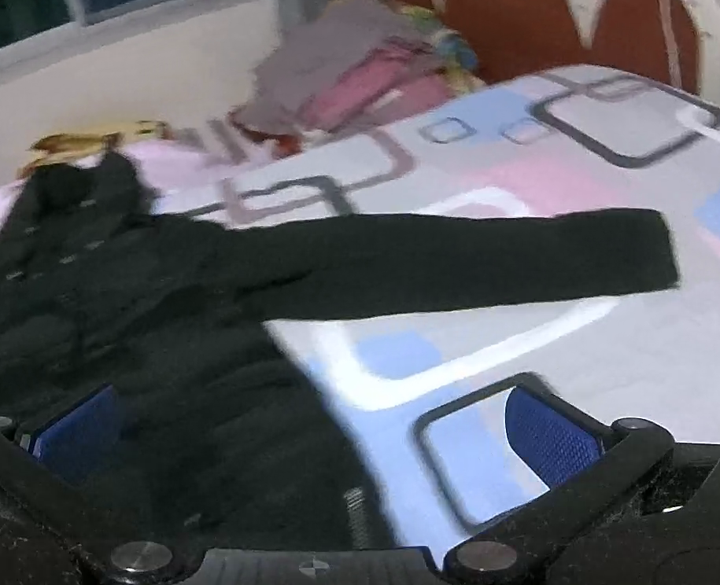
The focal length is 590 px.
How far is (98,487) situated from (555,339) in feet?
1.112

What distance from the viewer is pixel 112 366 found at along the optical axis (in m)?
0.451

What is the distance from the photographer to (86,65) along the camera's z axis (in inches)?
67.82

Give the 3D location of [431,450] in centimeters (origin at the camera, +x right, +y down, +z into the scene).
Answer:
(4.7, 10.3, 37.2)

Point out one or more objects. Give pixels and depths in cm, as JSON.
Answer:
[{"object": "coat", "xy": [127, 332], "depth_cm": 49.3}]

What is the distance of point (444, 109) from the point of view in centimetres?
85.9

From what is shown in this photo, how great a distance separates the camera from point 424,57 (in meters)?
1.470

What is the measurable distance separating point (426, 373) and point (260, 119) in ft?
4.749

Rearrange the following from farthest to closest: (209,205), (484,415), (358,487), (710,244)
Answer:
(209,205) > (710,244) > (484,415) > (358,487)

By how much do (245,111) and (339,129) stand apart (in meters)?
0.540

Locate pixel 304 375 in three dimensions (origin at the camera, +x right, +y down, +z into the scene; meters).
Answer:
(-0.038, 0.059, 0.411)

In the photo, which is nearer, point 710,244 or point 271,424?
point 271,424

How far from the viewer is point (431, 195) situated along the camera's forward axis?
645mm

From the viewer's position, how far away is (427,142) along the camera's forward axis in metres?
0.768

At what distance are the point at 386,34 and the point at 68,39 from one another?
3.566ft

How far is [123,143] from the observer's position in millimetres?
1536

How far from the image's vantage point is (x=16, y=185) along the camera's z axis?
947 mm

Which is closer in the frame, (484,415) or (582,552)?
(582,552)
